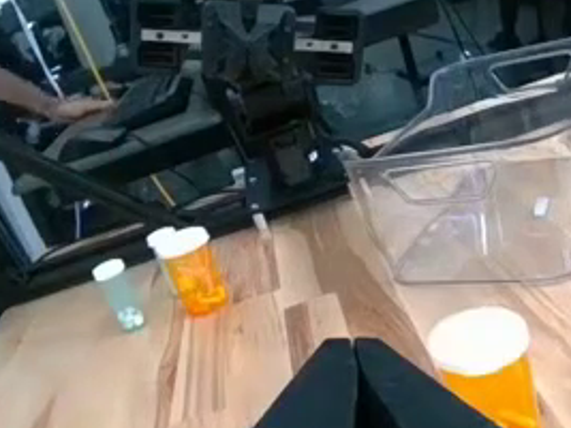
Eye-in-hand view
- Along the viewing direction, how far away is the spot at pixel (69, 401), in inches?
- 20.6 in
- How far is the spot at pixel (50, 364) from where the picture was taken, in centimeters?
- 59.7 cm
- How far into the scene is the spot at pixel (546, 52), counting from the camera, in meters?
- 0.634 m
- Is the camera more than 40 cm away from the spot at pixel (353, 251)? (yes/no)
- yes
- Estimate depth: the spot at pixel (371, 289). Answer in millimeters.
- 532 mm
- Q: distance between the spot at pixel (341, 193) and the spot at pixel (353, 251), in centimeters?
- 15.3 cm
